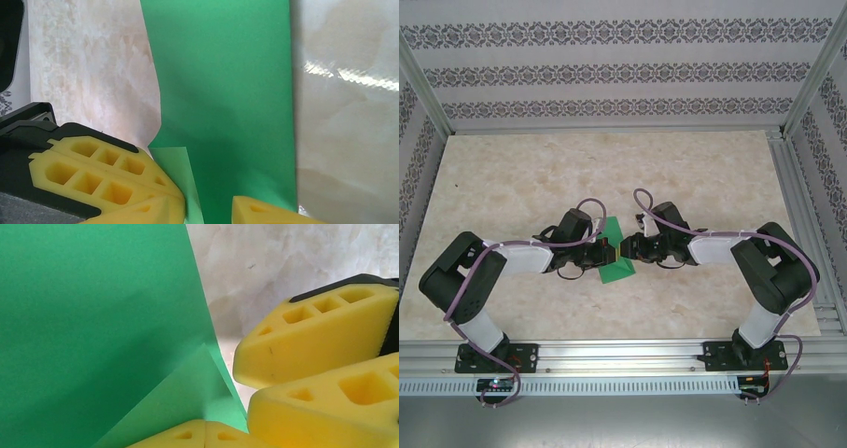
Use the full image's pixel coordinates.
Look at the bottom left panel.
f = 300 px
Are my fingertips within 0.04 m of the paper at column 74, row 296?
nope

